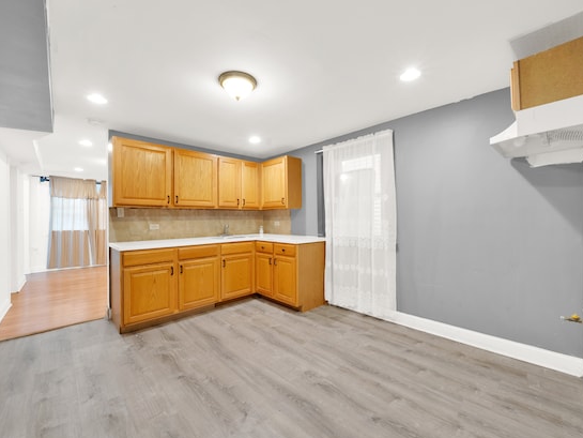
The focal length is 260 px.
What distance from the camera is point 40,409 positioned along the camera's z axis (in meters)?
1.61

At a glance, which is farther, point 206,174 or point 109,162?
point 206,174

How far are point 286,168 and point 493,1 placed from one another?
2811 mm

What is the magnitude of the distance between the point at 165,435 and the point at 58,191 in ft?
23.2

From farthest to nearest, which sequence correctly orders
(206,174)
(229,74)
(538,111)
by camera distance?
1. (206,174)
2. (229,74)
3. (538,111)

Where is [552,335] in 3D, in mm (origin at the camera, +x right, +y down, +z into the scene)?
(2062, 922, 2070)

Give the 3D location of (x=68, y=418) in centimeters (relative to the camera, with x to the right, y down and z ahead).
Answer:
(-134, 119, 154)

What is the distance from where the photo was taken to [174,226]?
3.81 meters

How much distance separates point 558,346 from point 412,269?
1.20 meters

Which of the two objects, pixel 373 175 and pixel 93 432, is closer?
pixel 93 432

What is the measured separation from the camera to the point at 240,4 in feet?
4.56

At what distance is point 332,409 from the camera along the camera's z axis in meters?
1.62

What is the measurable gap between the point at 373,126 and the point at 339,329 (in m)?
2.43

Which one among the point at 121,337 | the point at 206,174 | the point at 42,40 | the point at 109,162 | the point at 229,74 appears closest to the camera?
the point at 42,40

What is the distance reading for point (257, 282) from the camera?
3854 millimetres

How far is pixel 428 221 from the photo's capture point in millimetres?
2755

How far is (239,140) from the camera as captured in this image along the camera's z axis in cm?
375

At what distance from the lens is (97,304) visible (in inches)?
145

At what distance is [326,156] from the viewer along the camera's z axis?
365cm

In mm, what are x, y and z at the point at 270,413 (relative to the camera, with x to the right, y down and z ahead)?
(-133, 1193, 1586)

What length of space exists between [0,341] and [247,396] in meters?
2.68

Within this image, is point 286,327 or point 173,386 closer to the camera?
point 173,386

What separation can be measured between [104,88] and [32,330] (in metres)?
2.67
